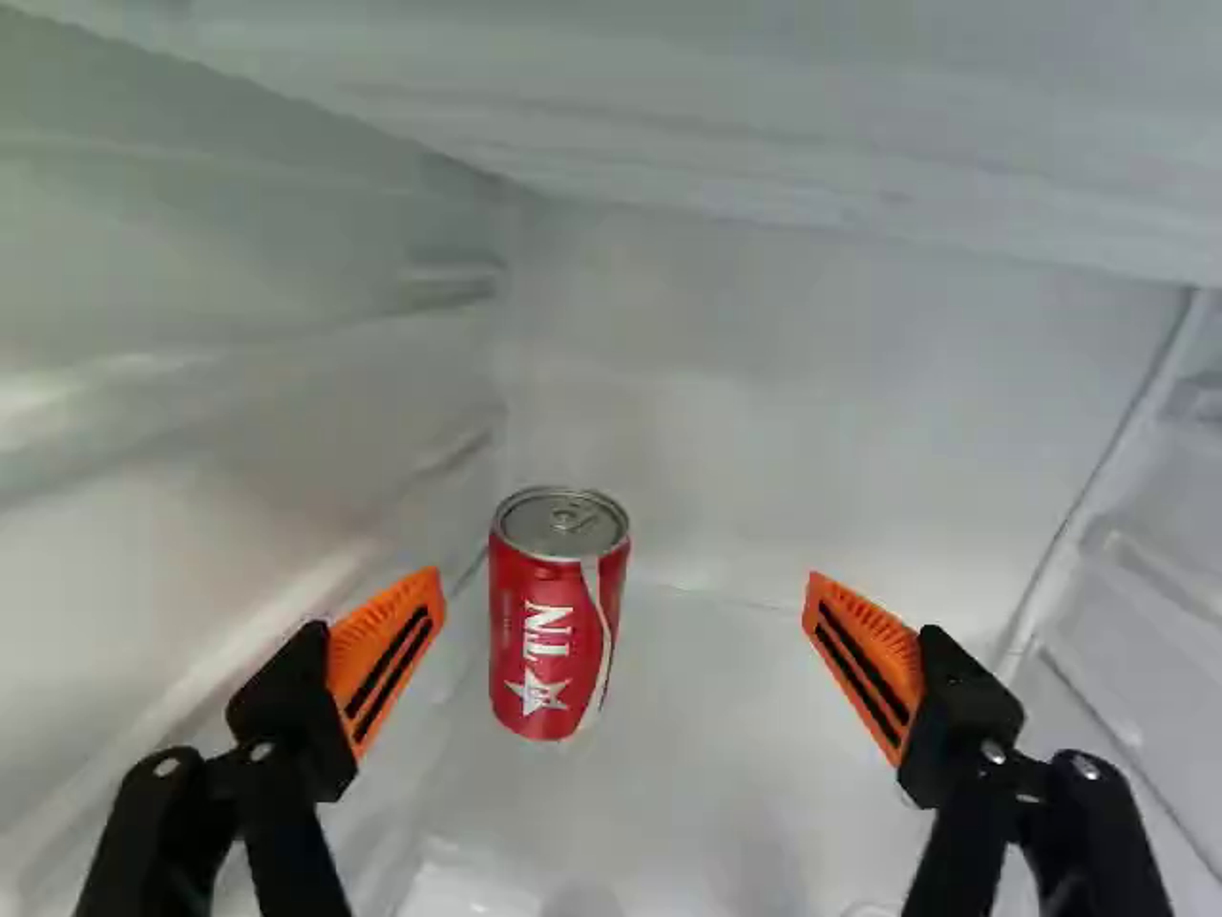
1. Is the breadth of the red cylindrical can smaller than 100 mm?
yep
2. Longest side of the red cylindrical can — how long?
110 mm
